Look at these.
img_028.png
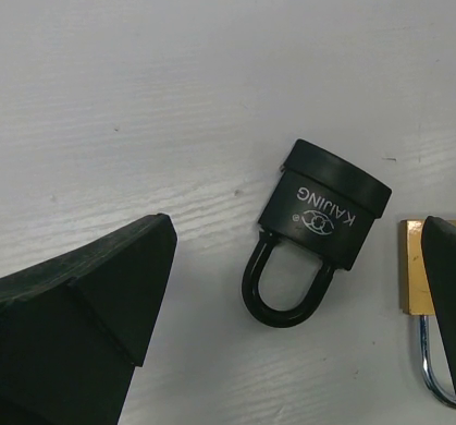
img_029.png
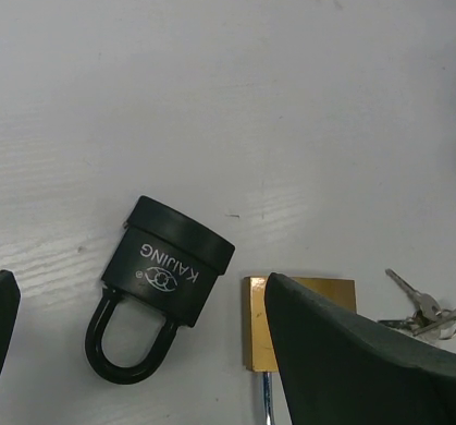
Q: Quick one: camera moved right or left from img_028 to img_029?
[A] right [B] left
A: [A]
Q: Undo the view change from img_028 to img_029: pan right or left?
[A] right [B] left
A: [B]
